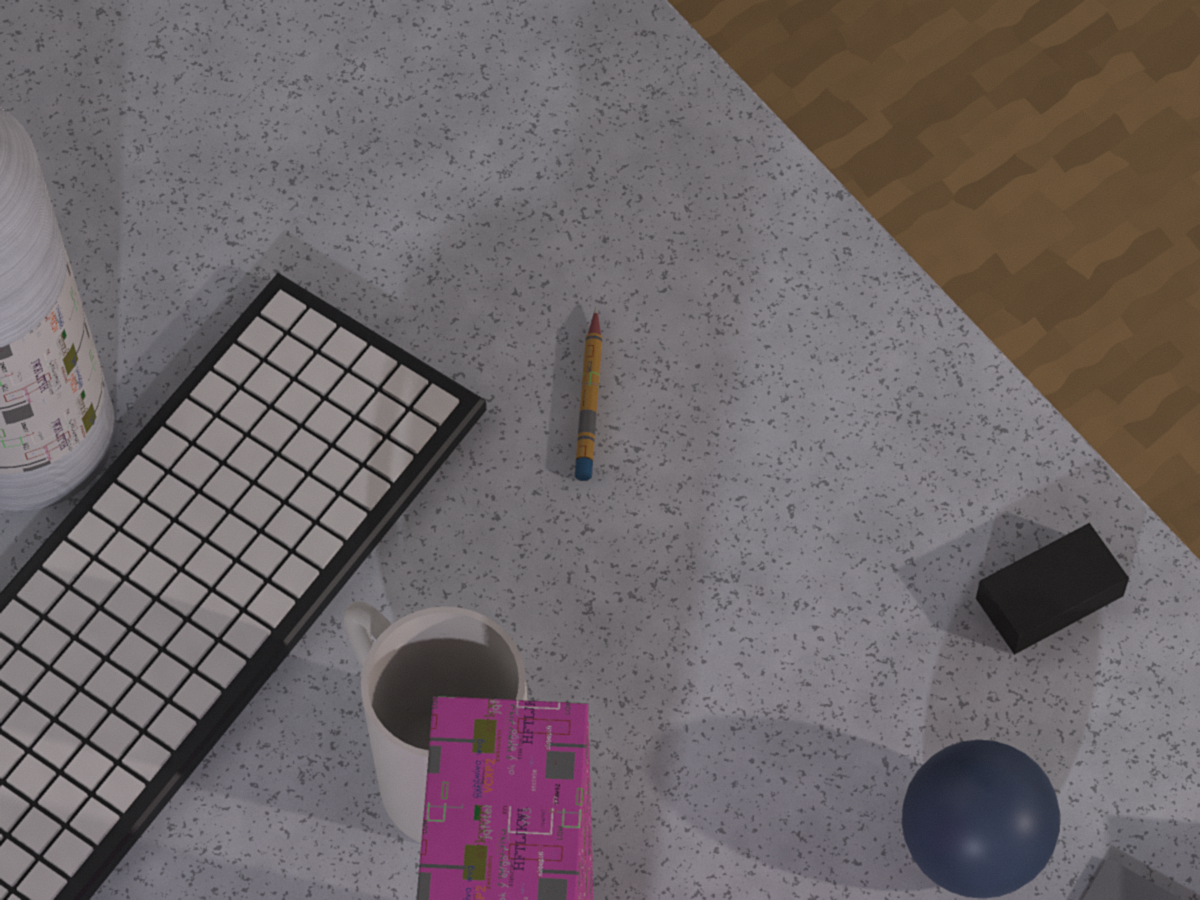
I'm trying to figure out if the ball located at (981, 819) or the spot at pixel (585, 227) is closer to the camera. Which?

ball located at (981, 819)

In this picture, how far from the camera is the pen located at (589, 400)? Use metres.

1.55

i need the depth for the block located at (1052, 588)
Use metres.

1.49

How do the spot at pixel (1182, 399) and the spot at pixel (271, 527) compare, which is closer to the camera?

spot at pixel (271, 527)

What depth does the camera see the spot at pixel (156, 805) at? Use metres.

1.45

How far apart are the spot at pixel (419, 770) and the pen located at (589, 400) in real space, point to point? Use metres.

0.26

